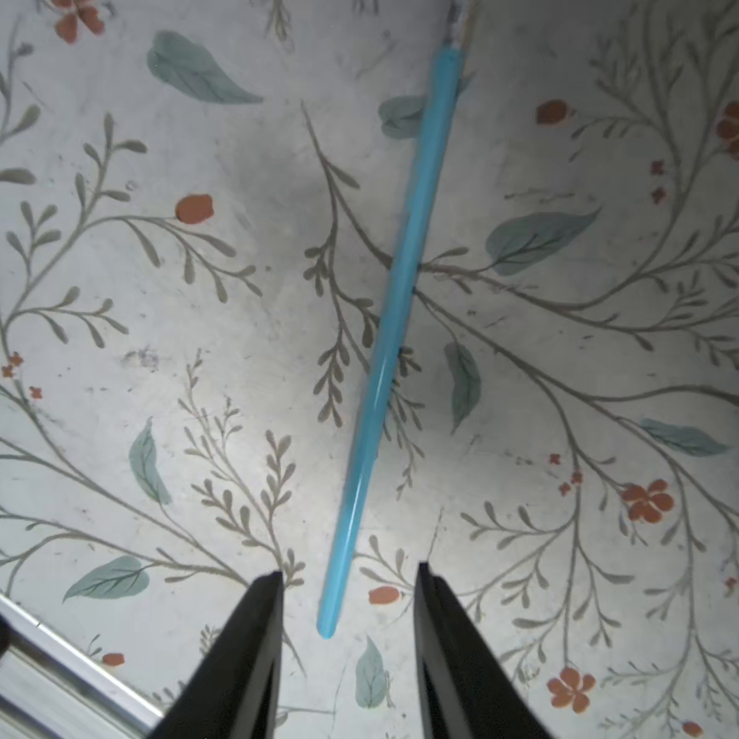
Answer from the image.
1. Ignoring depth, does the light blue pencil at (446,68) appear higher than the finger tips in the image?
yes
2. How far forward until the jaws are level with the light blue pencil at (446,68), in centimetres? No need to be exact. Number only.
6
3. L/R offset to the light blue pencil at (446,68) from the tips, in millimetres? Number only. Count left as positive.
-23
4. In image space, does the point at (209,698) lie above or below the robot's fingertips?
below
